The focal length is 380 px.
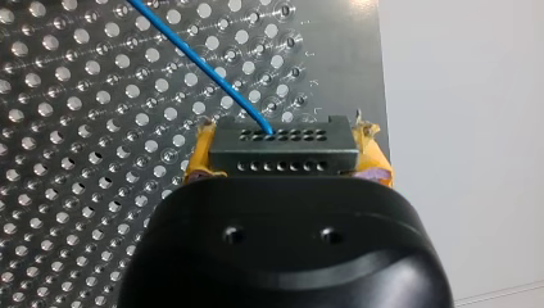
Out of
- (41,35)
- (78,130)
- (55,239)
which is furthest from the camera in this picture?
(55,239)

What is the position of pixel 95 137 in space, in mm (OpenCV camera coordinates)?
(-124, -14, 272)

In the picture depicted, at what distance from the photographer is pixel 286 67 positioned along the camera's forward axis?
26.6 cm

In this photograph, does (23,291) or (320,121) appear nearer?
(320,121)

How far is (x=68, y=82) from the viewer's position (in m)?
0.257

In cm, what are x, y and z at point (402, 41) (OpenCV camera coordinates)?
(14.0, -12.5, 41.3)

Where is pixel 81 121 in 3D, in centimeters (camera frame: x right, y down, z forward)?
(-13.1, -2.6, 26.7)

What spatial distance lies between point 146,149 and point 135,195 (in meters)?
0.038

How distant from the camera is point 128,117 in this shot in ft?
0.881

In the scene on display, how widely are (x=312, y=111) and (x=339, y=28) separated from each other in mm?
58

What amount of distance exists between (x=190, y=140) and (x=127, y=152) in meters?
0.046

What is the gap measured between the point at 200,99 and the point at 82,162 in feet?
0.318

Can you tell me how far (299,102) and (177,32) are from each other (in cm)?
9.5

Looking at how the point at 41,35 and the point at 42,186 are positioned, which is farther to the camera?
the point at 42,186

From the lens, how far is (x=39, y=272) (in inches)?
12.04

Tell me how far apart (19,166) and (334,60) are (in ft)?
0.768

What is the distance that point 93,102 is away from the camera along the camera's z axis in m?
0.263

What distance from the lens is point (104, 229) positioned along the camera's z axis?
29.7 cm

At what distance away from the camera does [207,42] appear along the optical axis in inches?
10.06

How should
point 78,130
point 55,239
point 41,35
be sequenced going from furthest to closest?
point 55,239 > point 78,130 > point 41,35

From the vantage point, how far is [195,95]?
0.877 ft

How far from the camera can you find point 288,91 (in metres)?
0.272

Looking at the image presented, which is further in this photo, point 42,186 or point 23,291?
point 23,291
